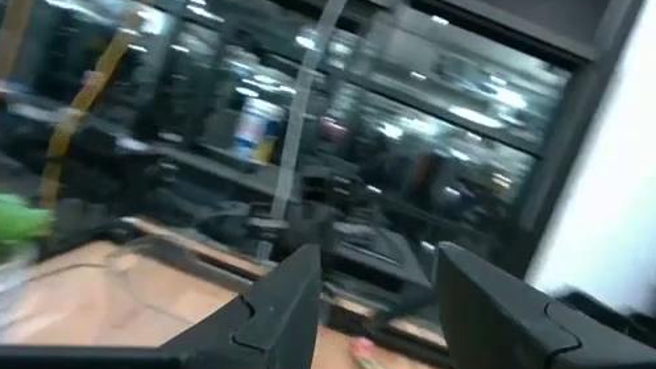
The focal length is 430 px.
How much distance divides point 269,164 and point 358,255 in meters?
0.495

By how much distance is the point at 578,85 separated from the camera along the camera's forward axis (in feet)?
9.187

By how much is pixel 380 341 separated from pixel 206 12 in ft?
10.513

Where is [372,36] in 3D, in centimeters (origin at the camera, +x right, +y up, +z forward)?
(36.9, 124.2, 357.1)

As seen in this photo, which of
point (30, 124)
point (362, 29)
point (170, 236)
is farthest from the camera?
point (362, 29)

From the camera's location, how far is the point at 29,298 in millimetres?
521

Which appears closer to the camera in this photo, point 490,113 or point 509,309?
point 509,309

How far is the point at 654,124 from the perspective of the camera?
9.787 feet

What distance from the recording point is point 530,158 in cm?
365.6

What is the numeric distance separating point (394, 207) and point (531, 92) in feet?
4.967

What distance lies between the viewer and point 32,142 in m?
2.554

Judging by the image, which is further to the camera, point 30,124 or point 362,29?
point 362,29

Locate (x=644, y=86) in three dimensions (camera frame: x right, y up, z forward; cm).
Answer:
(221.9, 68.8, 296.3)

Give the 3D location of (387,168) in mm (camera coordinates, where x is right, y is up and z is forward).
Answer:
(516, 142, 3687)

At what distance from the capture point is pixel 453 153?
3.667 metres

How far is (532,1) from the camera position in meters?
2.916

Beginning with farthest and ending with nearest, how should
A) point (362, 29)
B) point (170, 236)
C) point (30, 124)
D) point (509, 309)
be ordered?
1. point (362, 29)
2. point (30, 124)
3. point (170, 236)
4. point (509, 309)

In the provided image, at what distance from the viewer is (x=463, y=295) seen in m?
0.086

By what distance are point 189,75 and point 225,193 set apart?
2522 millimetres

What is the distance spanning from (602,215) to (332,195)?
320.7cm

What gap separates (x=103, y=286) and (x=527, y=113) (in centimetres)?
370.7

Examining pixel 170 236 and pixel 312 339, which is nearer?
pixel 312 339

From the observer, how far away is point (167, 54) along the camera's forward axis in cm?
331.4
